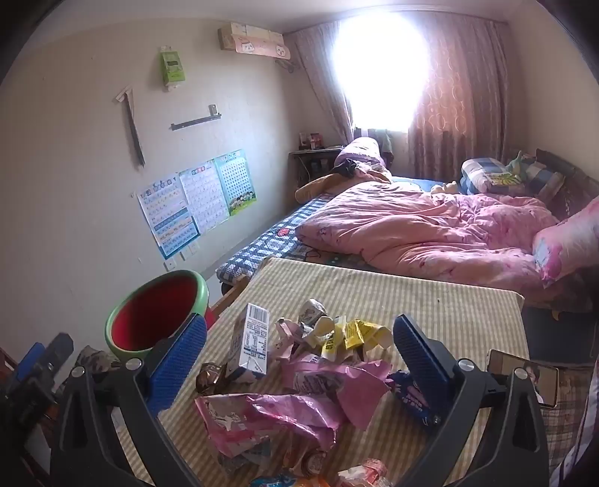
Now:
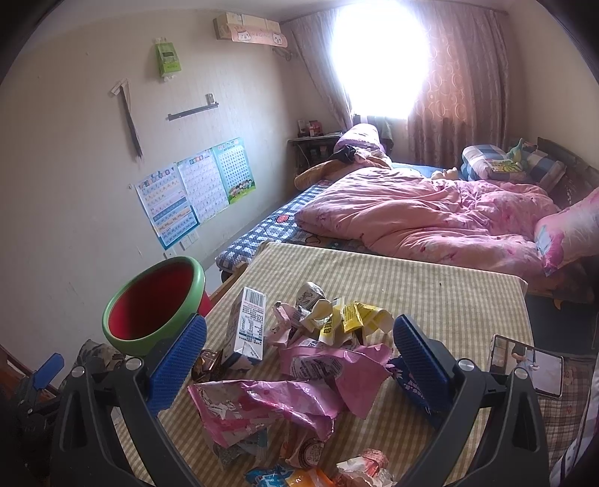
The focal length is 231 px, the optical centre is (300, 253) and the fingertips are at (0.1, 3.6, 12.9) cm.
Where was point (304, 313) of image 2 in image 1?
[306, 329]
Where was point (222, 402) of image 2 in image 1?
[228, 414]
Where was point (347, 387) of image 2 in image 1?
[348, 400]
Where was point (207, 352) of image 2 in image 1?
[211, 365]
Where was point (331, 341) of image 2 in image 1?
[333, 358]
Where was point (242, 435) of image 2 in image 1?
[247, 446]
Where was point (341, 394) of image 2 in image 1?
[343, 407]
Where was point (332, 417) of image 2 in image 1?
[334, 429]
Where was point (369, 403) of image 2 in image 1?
[369, 415]
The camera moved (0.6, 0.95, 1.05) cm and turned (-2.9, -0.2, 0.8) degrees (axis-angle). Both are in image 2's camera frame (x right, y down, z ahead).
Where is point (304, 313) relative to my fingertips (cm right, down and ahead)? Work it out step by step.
In image 1: (306, 329)
Lens distortion: small
Without the rotation = (306, 329) rotated by (2.9, 0.2, -0.8) degrees = (308, 316)
Parallax in x = 308 - 304 = 4 px, too small to triangulate
Depth: about 30.6 cm
Right of the camera: about 0.5 cm
Down from the camera: about 8.2 cm
From the fingertips = (right, down, depth) - fingertips = (0.5, 8.2, 30.6) - (0.1, 3.6, 12.9) = (0.4, 4.6, 17.7) cm
Between the fingers? no
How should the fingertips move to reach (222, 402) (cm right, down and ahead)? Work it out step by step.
In image 1: (228, 414)
Lens distortion: noticeable, but triangulation still works here
Without the rotation = (228, 414) rotated by (2.9, 0.2, -0.8) degrees = (233, 398)
Parallax in x = 233 - 222 = 11 px
Pixels from centre = 233 - 300 = -67 px
Depth = (focal length * move right - pixels from centre * move ahead) / parallax = (231 * 0.6 - (-67) * 1.05) / 11 = (138.6 - (-70.35)) / 11 = 208.95 / 11 = 19.0 cm
Right of the camera: about -8.0 cm
Down from the camera: about 15.3 cm
From the fingertips = (right, down, depth) - fingertips = (-8.0, 15.3, 19.0) - (0.1, 3.6, 12.9) = (-8.1, 11.7, 6.1) cm
Between the fingers? no
